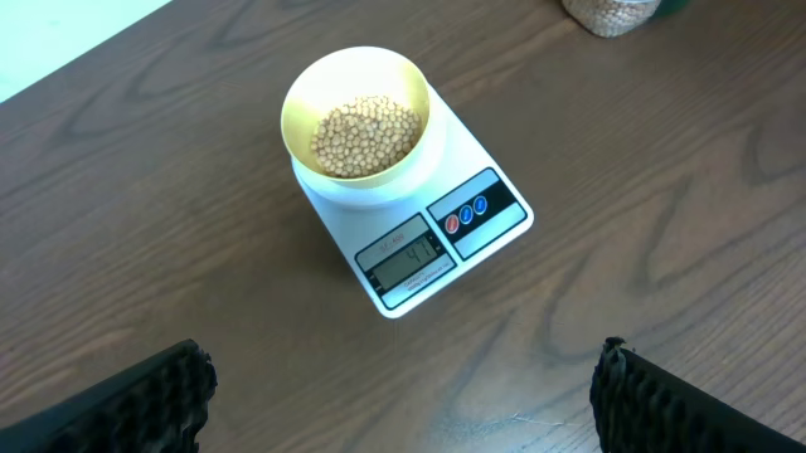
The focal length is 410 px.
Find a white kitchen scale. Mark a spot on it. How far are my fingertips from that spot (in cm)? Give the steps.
Where the fingertips would meet: pixel (402, 371), depth: about 9.5 cm
White kitchen scale: pixel (338, 225), depth: about 34.8 cm
Ahead = object depth - fingertip depth = 34.8 - 9.5 = 25.3 cm
Right of the fingertips: about -5.7 cm
Down from the fingertips: about -3.5 cm
Distance = sqrt(ahead^2 + right^2 + down^2) = sqrt(25.3^2 + (-5.7)^2 + (-3.5)^2) = 26.2 cm
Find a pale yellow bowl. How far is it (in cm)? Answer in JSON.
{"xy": [297, 91], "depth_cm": 33.1}
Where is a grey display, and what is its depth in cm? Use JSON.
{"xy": [406, 259], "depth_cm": 33.8}
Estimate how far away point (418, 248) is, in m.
0.340
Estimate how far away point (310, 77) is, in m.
0.335
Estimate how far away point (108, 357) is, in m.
0.360
